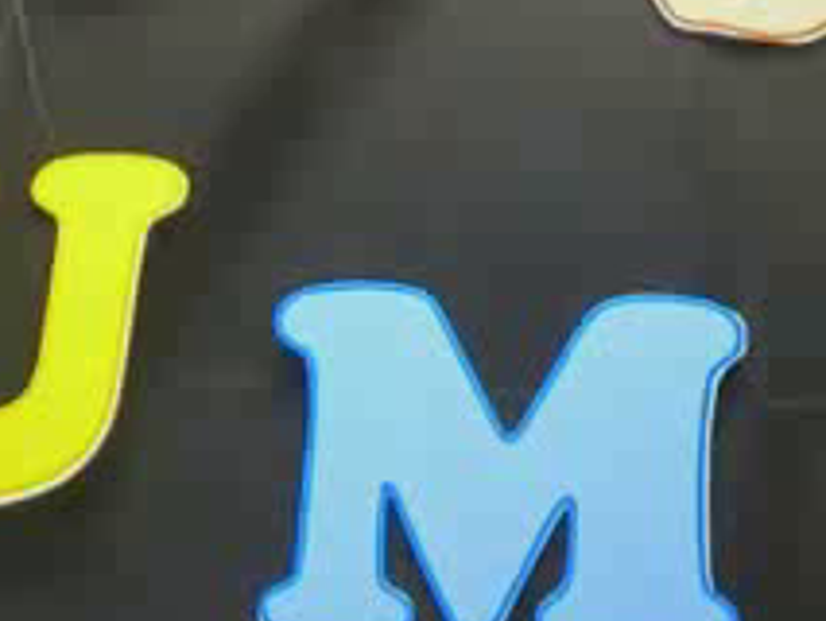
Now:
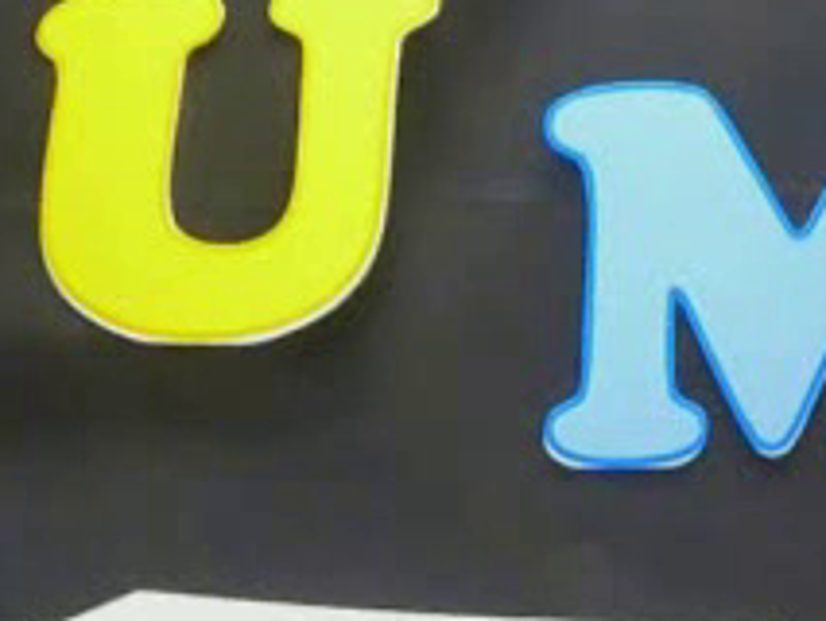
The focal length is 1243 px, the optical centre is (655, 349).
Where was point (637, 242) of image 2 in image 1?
[355, 437]
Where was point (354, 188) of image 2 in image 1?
[94, 366]
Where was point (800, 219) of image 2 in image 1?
[512, 423]
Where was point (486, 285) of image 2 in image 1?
[213, 467]
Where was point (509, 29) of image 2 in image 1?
[252, 220]
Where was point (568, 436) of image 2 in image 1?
[280, 615]
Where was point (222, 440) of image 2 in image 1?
out of view
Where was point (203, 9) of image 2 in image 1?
out of view
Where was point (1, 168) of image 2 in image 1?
out of view
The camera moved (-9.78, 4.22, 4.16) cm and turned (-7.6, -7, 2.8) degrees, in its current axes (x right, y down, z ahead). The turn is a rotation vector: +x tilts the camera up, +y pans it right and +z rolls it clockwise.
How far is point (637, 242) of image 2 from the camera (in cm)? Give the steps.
Same point in image 1: (355, 437)
Lens distortion: too large to triangulate
Depth by eye ~ 84.9 cm
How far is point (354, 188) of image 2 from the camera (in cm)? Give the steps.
Same point in image 1: (94, 366)
Lens distortion: too large to triangulate
Depth by eye ~ 85.3 cm
